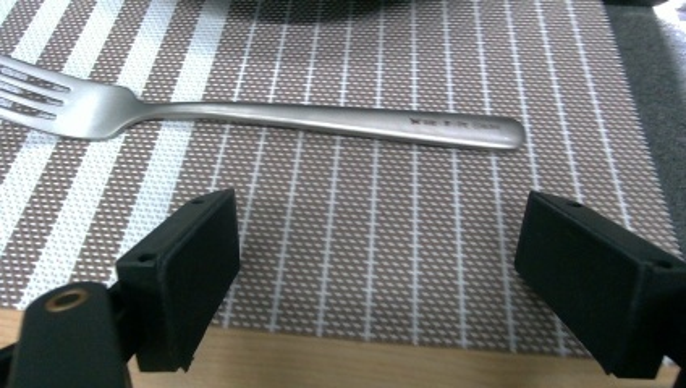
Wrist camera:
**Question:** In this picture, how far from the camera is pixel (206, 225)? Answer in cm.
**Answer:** It's 7.3 cm away.

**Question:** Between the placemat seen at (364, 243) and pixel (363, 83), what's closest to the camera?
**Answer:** Looks like the placemat seen at (364, 243).

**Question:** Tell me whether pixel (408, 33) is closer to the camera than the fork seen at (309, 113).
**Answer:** nope

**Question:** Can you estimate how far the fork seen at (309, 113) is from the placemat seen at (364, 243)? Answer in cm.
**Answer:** 4.7 cm or so.

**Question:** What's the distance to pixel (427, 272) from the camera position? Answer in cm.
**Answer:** Depth: 10.0 cm.

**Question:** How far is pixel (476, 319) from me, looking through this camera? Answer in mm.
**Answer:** I'd estimate 95 mm.

